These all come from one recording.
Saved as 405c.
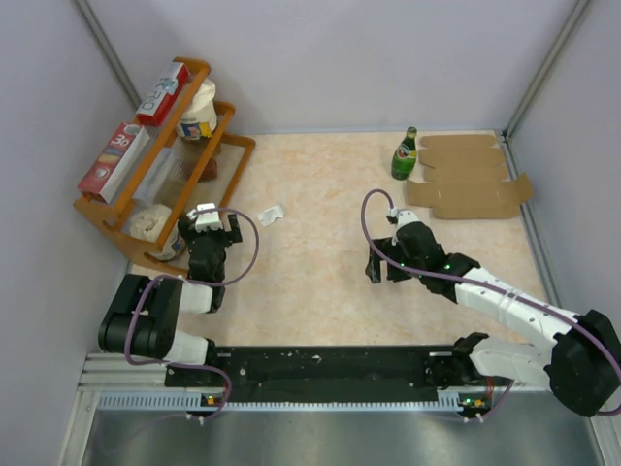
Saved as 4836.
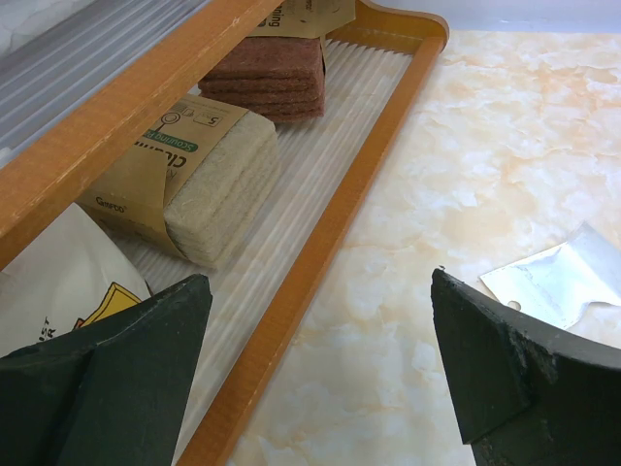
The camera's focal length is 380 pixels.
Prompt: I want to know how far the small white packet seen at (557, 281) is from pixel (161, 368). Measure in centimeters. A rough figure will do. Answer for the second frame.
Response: Approx. 24 cm.

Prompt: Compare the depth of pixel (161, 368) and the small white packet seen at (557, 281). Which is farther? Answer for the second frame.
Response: The small white packet seen at (557, 281).

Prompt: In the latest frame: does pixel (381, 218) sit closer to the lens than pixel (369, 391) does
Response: No.

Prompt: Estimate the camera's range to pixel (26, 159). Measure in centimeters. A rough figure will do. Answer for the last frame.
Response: Approx. 11 cm.

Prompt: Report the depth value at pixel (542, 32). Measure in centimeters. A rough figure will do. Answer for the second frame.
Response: Approx. 42 cm.

